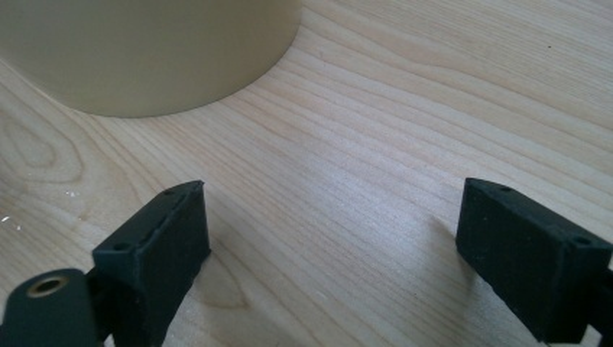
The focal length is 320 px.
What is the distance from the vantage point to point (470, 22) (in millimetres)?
156

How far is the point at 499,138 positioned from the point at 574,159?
0.028m

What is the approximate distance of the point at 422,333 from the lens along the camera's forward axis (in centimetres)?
9.0

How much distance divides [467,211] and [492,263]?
0.014 metres

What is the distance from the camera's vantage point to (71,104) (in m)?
0.125

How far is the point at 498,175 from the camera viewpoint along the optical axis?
0.376 ft

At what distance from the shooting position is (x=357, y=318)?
92mm

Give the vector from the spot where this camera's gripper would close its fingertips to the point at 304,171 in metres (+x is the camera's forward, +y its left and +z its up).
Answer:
(0.003, 0.009, 0.007)

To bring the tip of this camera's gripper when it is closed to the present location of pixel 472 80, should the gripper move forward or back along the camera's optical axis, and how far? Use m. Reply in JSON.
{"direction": "forward", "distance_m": 0.025}

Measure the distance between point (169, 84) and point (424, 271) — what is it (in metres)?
0.108

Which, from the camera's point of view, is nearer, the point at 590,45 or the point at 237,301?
the point at 237,301

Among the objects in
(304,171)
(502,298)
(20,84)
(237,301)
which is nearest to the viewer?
(502,298)

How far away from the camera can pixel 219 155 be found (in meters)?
0.118

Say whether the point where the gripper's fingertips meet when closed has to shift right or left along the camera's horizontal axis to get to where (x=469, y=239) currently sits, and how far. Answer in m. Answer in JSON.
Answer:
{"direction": "right", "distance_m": 0.034}

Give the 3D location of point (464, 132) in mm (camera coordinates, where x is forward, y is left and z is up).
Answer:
(124, -63, 16)

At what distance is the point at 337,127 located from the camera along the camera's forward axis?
0.409 ft

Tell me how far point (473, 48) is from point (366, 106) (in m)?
0.065

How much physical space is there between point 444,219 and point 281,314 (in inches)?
2.44

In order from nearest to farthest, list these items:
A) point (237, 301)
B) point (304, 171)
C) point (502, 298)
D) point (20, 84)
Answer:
1. point (502, 298)
2. point (237, 301)
3. point (304, 171)
4. point (20, 84)

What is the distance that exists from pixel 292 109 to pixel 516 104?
0.094 m

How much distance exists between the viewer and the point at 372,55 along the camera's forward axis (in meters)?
0.144

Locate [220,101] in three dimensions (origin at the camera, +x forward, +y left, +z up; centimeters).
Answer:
(13.1, 3.6, 3.0)

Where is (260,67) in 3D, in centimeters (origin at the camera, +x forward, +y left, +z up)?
(13.3, 1.9, 4.5)

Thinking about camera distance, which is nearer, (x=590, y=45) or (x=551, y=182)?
(x=551, y=182)

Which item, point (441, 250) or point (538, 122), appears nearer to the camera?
point (441, 250)

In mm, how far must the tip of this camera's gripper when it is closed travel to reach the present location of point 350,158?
15

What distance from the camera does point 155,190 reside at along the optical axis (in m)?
0.111
